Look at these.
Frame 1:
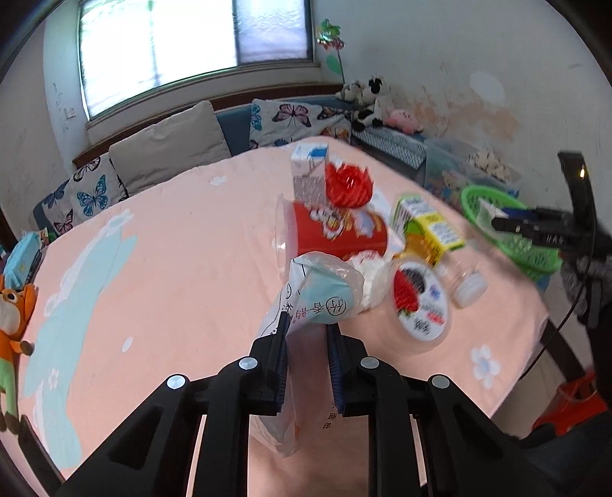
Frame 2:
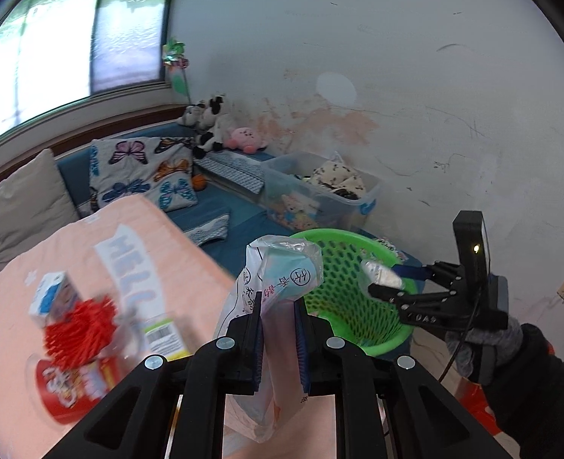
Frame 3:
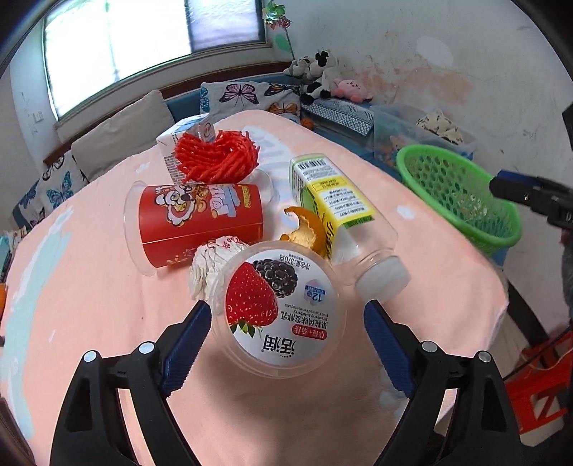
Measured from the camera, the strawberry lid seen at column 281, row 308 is 11.9 centimetres away.
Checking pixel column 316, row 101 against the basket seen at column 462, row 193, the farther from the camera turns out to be pixel column 316, row 101.
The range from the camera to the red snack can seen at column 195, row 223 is 16.2 centimetres.
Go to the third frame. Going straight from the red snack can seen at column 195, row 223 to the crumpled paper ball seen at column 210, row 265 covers 4.0 centimetres.
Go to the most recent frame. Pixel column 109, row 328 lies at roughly 15.5 centimetres from the camera.
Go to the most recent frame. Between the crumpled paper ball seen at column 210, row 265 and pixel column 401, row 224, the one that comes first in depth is the crumpled paper ball seen at column 210, row 265.
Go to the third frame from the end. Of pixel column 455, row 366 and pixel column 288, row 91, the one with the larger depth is pixel column 288, row 91.
